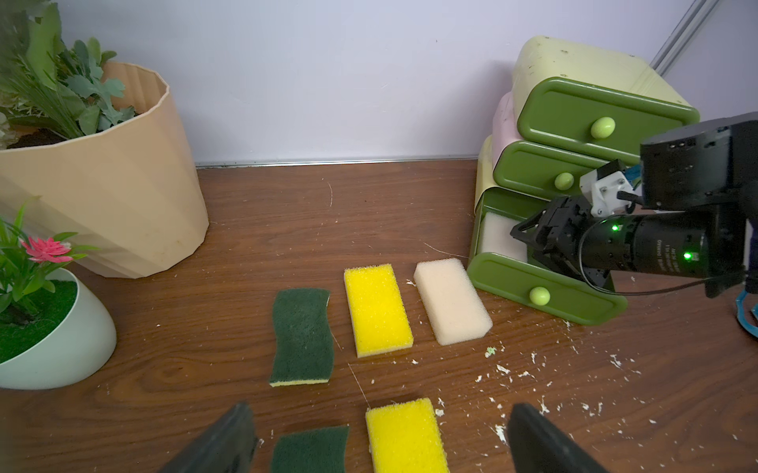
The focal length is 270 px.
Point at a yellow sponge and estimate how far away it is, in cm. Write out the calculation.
Location: (406, 438)
Edges: (369, 449), (440, 434)
Apparent span = √((440 - 369)² + (449 - 434)²) = 73 px
Physical span ≈ 7.1 cm
Distance from the camera = focal length · physical span / apparent span = 270 · 7.1 / 73 = 26.3 cm
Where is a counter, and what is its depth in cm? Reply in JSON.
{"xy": [410, 204], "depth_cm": 51.1}
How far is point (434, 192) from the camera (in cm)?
54.2
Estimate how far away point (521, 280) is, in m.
0.366
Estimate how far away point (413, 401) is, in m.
0.283
